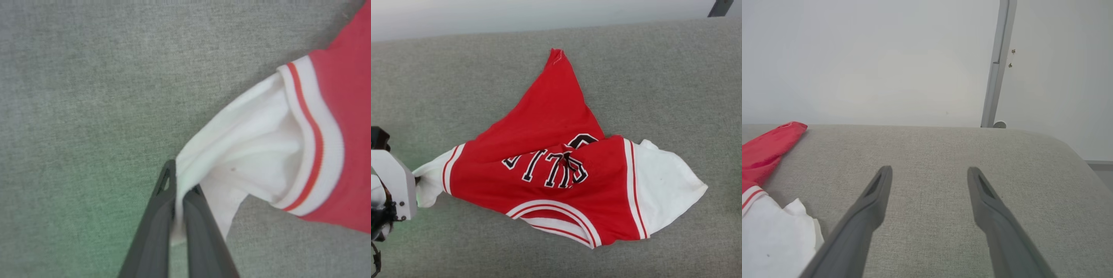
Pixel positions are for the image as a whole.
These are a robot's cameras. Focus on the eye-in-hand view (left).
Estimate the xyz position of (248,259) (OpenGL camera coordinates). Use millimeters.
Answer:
(44, -86, -136)

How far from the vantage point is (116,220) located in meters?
0.12

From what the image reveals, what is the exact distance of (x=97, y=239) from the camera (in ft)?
0.41

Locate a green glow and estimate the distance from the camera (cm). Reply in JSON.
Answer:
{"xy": [101, 216], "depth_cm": 12.2}

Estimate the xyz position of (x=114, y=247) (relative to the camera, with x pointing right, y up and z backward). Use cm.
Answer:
(-4.7, -7.1, -12.4)

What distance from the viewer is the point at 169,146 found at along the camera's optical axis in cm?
12.1

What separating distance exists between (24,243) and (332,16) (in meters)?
0.26

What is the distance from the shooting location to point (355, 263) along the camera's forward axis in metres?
0.14

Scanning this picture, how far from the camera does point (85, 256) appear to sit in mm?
124

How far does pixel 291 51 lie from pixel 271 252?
0.14 metres

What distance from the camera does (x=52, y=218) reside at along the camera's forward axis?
120 mm

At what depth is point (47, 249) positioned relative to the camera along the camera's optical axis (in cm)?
12.2

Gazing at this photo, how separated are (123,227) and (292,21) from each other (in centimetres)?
18.1

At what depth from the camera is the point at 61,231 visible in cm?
12.2
